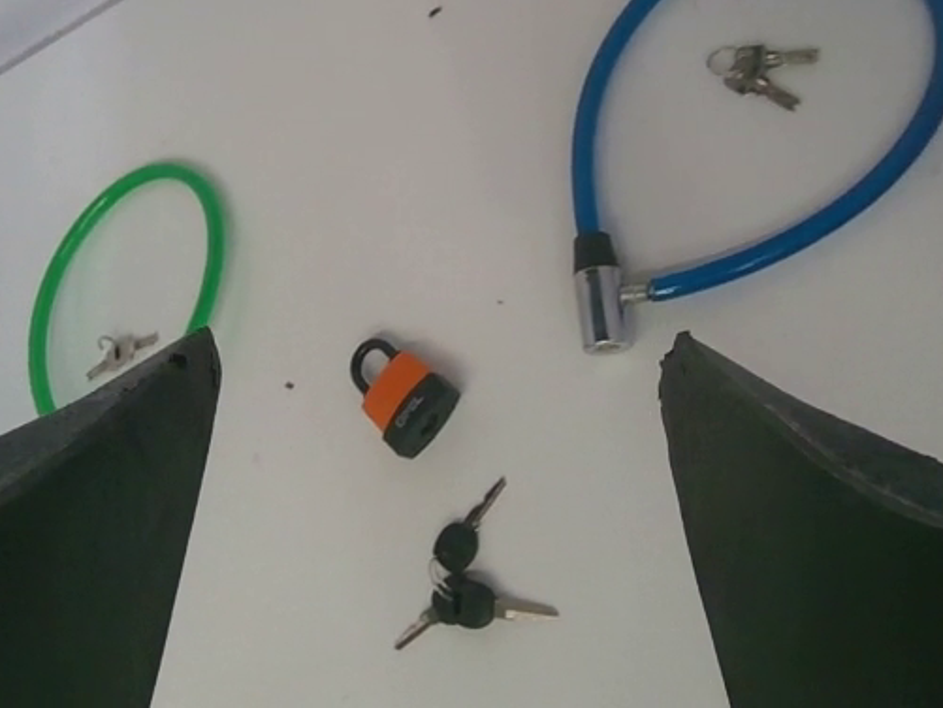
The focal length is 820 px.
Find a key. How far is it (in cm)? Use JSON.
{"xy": [460, 537], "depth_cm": 41.5}
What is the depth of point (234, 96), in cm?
60.6
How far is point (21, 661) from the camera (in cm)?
7.9
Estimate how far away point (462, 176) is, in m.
0.484
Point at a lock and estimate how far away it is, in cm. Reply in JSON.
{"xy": [409, 398], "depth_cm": 43.2}
